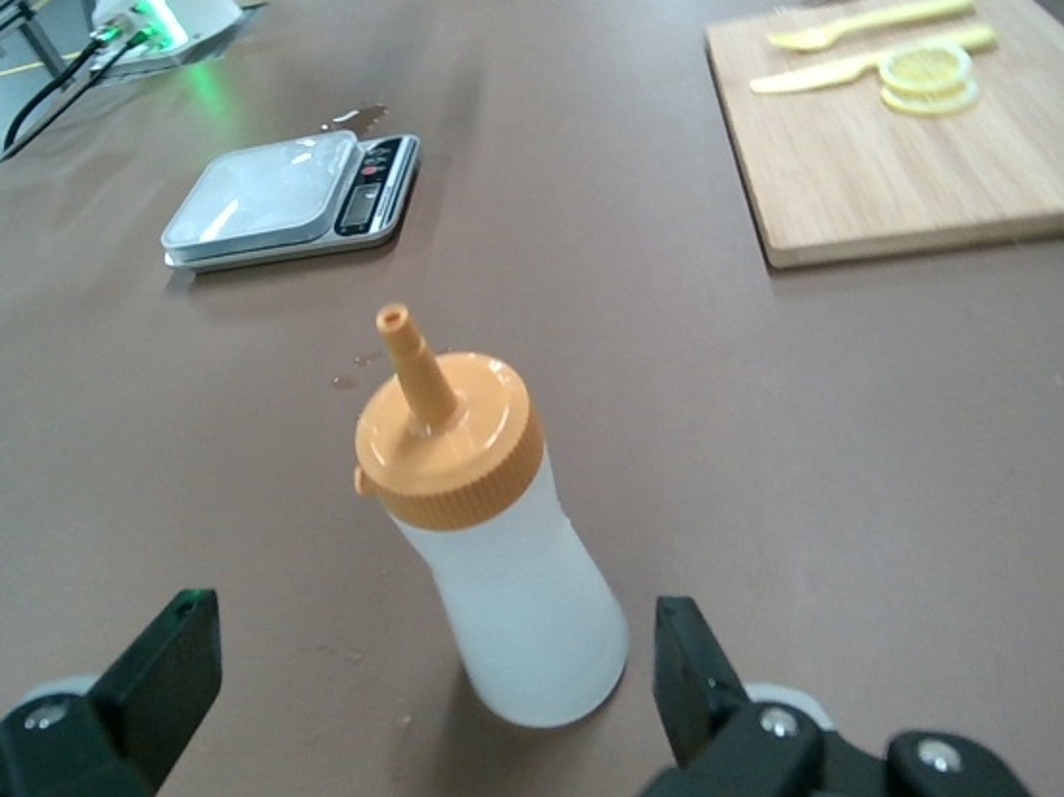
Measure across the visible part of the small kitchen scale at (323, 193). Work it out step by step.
Actual span ≈ 20.3 cm
Edge pixels: (175, 216), (412, 180)
Span in pixels = √((412 - 175)² + (216 - 180)²) = 240 px
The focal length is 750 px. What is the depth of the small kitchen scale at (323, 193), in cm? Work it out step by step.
Depth = focal length · actual span / span in pixels = 750 · 20.3 / 240 = 63.4 cm
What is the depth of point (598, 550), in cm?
35.1
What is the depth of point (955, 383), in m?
0.366
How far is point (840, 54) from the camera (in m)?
0.575
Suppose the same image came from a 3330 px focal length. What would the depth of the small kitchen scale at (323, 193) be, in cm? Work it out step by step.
Depth = focal length · actual span / span in pixels = 3330 · 20.3 / 240 = 281.7 cm
